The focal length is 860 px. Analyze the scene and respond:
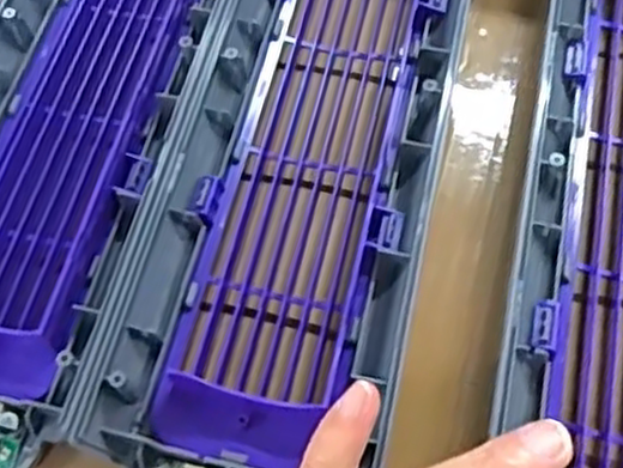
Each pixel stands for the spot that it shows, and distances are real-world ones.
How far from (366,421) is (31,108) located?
16.8 centimetres

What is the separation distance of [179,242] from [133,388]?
0.157 ft

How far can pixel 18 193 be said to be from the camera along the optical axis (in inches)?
11.36

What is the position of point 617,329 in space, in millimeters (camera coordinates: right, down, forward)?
(91, 28, 266)

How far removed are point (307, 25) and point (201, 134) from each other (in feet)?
0.22

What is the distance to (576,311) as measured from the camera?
26.7 cm

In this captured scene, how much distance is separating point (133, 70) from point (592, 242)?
0.17m

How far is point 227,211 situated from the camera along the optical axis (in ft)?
0.94

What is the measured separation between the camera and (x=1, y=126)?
30.2cm

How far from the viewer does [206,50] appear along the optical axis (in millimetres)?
299

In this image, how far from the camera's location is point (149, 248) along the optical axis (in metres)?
0.27

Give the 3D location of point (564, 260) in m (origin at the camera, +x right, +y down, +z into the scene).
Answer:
(0.078, 0.008, 0.272)

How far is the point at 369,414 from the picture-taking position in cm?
22.6

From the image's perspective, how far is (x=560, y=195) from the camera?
0.929 feet

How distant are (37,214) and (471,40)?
17.0 cm

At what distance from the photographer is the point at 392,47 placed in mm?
317

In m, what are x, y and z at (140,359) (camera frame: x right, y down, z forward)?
(-0.051, 0.037, 0.258)

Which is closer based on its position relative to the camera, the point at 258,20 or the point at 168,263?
the point at 168,263

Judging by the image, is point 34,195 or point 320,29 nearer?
point 34,195

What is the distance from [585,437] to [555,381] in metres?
0.02
